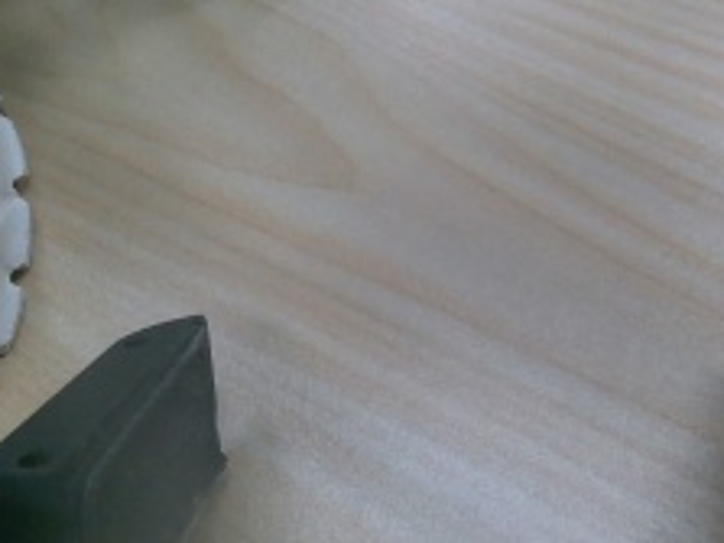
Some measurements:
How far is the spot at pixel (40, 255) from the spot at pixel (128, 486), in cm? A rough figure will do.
7 cm

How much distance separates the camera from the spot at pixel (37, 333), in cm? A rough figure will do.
12 cm

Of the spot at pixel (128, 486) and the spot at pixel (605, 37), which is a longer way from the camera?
the spot at pixel (605, 37)

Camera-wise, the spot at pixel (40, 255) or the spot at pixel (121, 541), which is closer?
the spot at pixel (121, 541)

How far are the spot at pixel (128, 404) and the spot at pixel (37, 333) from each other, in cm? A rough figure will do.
5 cm

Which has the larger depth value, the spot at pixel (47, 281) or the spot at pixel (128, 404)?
the spot at pixel (47, 281)

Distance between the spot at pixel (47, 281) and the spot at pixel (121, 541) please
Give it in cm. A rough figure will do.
7 cm

